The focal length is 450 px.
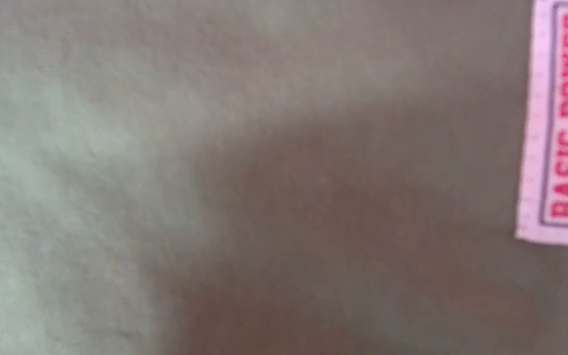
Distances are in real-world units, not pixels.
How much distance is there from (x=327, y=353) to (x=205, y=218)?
3.6 cm

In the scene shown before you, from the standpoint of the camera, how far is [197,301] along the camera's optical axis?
9.3 centimetres

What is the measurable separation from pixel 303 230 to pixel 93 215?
43mm

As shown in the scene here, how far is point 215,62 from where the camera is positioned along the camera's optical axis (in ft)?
0.30

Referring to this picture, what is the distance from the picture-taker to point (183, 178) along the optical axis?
0.304ft

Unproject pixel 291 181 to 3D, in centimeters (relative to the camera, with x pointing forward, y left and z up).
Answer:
(9.3, -0.2, -0.1)

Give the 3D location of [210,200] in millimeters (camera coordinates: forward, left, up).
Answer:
(93, 15, -5)

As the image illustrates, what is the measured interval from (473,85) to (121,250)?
0.08m

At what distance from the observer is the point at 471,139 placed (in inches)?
3.48

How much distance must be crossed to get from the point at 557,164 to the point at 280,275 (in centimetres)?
5.8

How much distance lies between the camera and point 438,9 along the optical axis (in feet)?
0.29

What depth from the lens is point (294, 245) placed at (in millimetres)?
93

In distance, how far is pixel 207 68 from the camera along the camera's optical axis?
0.303 ft

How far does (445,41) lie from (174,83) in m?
0.05

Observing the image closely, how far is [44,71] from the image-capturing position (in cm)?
9.2

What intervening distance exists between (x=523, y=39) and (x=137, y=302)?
0.09 meters

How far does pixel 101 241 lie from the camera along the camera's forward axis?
0.307 feet

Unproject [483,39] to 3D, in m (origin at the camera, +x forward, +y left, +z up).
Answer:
(0.087, -0.039, 0.025)
